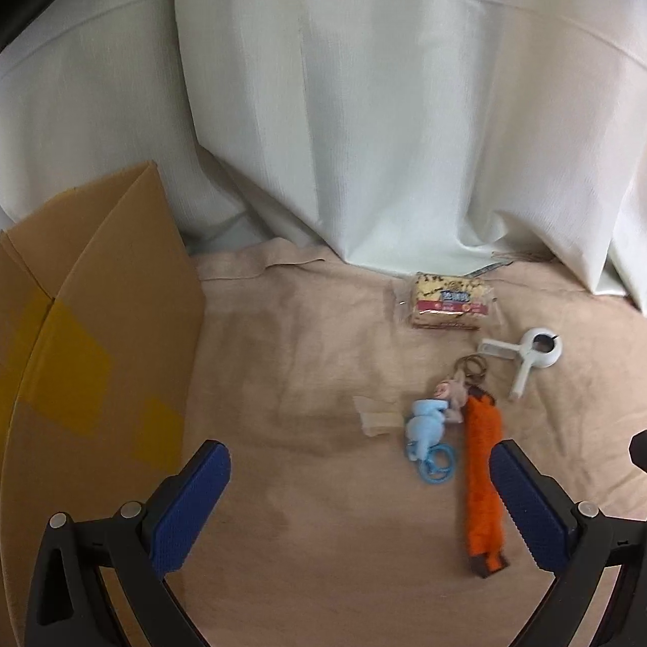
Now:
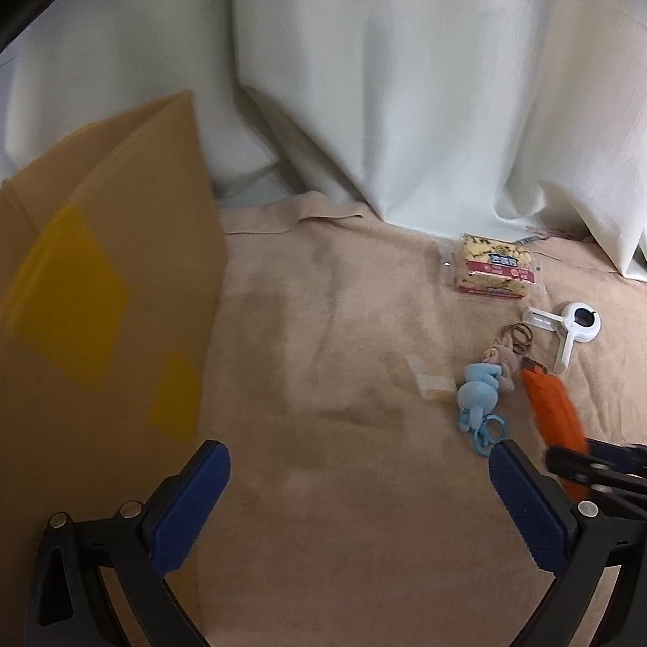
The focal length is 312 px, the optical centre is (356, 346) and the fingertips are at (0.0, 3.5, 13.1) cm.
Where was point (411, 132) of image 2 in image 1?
[363, 177]
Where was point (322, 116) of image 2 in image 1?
[277, 173]
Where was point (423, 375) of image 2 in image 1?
[368, 414]
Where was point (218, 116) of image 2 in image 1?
[186, 172]
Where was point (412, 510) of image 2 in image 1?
[363, 531]
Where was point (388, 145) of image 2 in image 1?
[341, 193]
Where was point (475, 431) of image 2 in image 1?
[422, 461]
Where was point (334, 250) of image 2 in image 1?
[297, 295]
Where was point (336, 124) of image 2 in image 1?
[290, 179]
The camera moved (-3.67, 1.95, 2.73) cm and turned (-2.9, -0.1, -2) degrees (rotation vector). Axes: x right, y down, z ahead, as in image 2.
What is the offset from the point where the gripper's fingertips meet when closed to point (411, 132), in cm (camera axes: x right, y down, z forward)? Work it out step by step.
In image 1: (363, 177)
Lens distortion: too large to triangulate
Depth by eye ≈ 23.6 cm
Right of the camera ≈ 5.1 cm
Down from the camera ≈ -19.9 cm
From the fingertips = (right, down, depth) - fingertips = (5.1, -19.9, 23.6) - (0.0, 3.5, 13.1) = (5.1, -23.4, 10.5) cm
Would closing now pinch that exact spot? no
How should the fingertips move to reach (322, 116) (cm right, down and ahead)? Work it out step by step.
In image 1: (277, 173)
Lens distortion: too large to triangulate
Depth by eye ≈ 20.0 cm
Right of the camera ≈ -2.7 cm
Down from the camera ≈ -18.6 cm
From the fingertips = (right, down, depth) - fingertips = (-2.7, -18.6, 20.0) - (0.0, 3.5, 13.1) = (-2.7, -22.1, 6.9) cm
Would closing now pinch that exact spot? no
